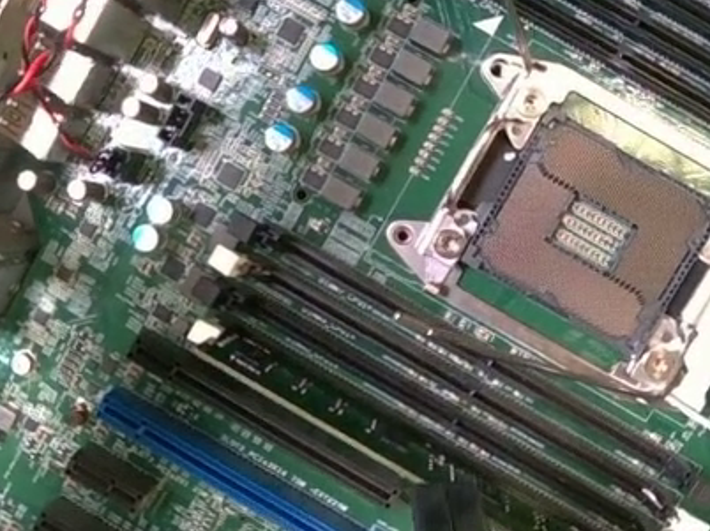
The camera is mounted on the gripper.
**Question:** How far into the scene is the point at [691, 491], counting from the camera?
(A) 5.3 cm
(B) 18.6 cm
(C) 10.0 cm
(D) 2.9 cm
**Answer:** (B)

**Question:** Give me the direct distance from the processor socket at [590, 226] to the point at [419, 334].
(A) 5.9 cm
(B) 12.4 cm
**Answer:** (A)

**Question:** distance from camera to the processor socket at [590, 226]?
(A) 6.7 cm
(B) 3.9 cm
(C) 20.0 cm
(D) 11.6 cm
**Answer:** (C)

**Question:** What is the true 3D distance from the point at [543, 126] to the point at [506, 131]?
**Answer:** 1.1 cm

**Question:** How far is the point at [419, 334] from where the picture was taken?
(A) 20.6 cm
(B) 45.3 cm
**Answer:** (A)

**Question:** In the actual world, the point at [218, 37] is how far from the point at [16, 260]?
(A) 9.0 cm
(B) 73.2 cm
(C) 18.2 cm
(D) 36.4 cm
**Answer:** (A)

